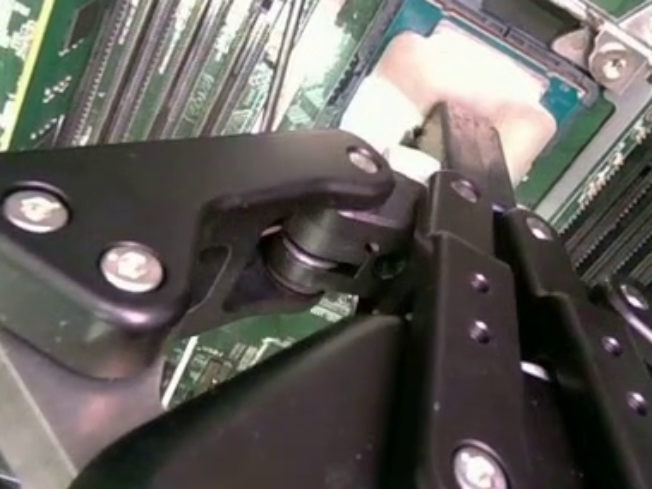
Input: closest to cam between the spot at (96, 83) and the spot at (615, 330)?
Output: the spot at (615, 330)
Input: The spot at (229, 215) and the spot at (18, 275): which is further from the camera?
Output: the spot at (229, 215)
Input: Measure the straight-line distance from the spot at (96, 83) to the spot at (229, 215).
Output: roughly 3.2 in
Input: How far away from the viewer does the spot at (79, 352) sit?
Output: roughly 2.8 in
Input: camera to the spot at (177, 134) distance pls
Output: roughly 6.5 in
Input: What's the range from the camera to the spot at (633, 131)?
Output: roughly 6.0 in
